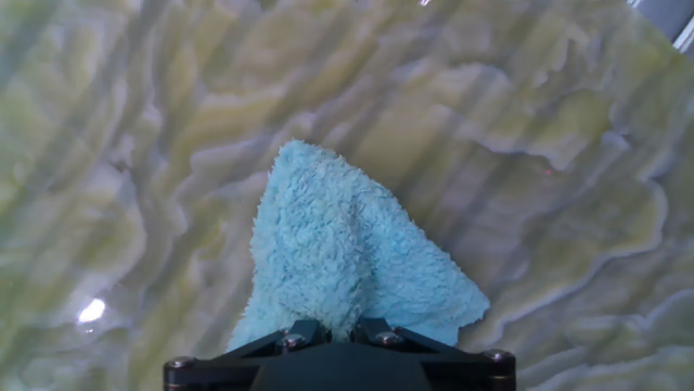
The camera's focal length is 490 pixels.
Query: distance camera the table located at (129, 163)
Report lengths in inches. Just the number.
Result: 9.9
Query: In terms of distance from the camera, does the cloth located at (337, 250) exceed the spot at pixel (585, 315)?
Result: nope
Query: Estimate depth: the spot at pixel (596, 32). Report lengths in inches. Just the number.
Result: 10.6
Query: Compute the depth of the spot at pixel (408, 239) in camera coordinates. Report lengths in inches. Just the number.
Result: 7.5
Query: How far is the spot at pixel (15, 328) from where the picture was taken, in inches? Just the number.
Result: 10.1
